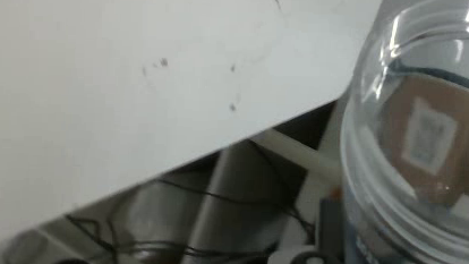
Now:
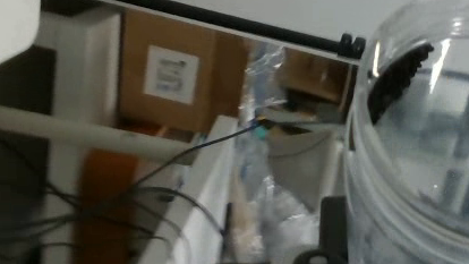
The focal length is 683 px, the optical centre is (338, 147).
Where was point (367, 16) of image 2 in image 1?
out of view
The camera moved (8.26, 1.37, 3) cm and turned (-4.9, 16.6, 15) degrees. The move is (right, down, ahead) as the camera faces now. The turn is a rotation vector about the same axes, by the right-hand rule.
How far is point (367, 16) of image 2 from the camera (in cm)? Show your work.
Same point in image 1: out of view, so can't triangulate
Depth ≈ 114.1 cm
